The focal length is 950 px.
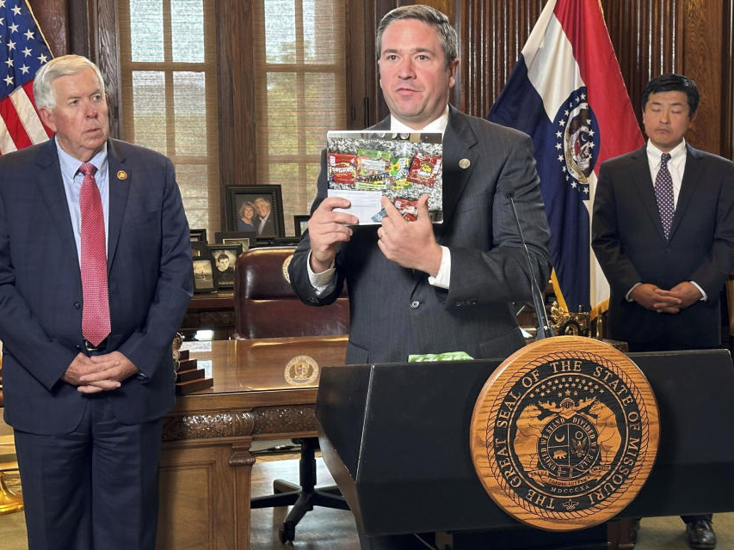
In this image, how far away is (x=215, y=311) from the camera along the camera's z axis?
5.03m

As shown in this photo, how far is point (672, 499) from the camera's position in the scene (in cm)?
104

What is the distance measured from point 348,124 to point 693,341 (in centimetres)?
325

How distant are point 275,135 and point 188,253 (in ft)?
12.3

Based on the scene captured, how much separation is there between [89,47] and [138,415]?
13.0 ft

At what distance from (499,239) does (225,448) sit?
132cm

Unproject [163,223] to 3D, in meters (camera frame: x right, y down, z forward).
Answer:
(-0.54, -0.14, 2.54)

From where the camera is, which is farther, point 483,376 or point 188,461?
point 188,461

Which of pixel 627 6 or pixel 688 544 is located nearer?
pixel 688 544

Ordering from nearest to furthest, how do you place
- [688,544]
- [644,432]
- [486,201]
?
[644,432] < [486,201] < [688,544]

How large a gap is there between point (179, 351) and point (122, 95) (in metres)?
3.76

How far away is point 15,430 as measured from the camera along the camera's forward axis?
7.91ft

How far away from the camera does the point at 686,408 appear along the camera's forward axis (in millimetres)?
1052

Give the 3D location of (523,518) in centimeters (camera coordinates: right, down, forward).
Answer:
(16, 25, 98)

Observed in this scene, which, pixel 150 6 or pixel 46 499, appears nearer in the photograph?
pixel 46 499

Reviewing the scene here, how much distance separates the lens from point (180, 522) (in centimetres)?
271

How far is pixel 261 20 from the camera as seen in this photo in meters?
6.11

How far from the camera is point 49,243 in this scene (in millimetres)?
2391

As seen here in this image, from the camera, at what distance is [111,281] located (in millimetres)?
2415

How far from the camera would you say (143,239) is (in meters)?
2.46

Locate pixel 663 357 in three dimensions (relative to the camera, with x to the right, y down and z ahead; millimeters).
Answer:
(332, 93, 1061)

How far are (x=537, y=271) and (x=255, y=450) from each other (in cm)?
336

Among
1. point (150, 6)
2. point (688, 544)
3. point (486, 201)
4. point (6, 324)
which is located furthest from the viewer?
point (150, 6)
